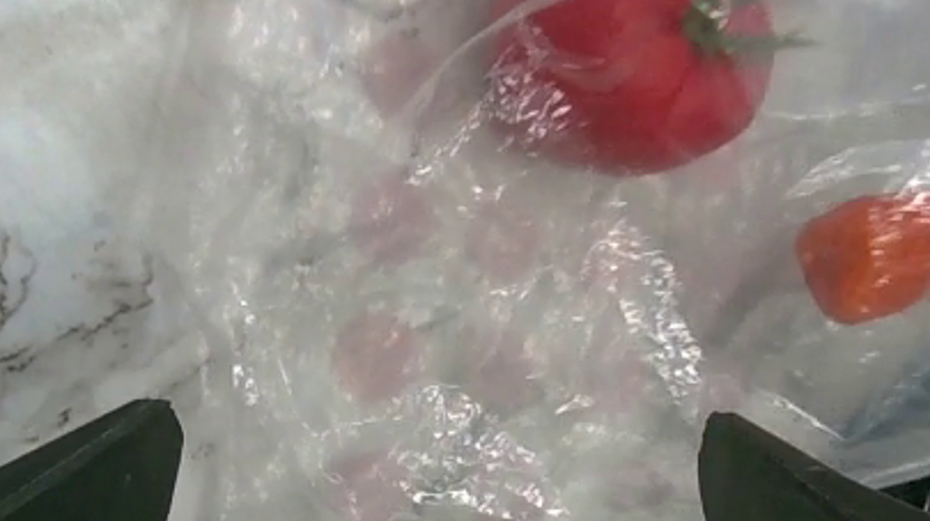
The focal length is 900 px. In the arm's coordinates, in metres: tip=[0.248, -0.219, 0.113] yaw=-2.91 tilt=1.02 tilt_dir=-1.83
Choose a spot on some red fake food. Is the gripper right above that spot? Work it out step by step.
Red fake food: pixel (632, 58)
Spot straight below the gripper: (205, 390)
Error right in the picture ~ 0.088 m
Error up in the picture ~ 0.084 m
Picture right, in the arm's axes = (cos(yaw), sin(yaw)) = (cos(-2.91), sin(-2.91)) = (-0.973, -0.230)
Picture up, in the arm's axes = (-sin(yaw), cos(yaw)) = (0.230, -0.973)
Move = error right * picture right + error up * picture up = 0.088 * (-0.973, -0.230) + 0.084 * (0.230, -0.973) = (-0.066, -0.102) m
Target = tip + move = (0.248, -0.219) + (-0.066, -0.102) = (0.182, -0.321) m
Length of the move = sqrt((-0.066)**2 + (-0.102)**2) = 0.121 m
Lined up (within 0.02 m)? 0.121 >= 0.02, so no
